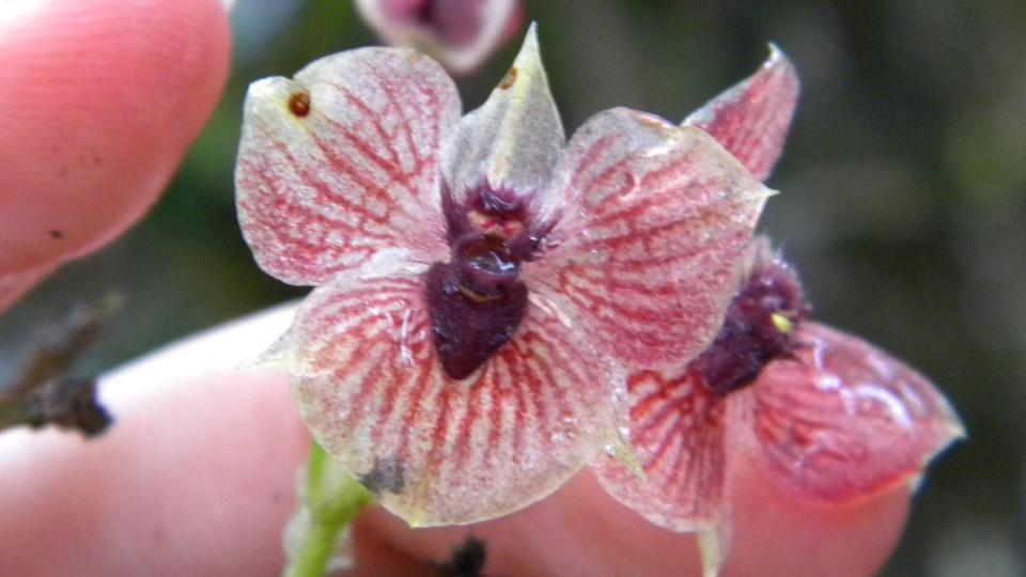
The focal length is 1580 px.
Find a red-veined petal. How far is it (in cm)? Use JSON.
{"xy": [440, 414], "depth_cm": 5.8}
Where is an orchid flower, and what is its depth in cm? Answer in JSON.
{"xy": [480, 270], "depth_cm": 5.8}
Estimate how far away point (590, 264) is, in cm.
5.9
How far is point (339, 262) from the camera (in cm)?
5.9
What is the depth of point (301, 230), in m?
0.058
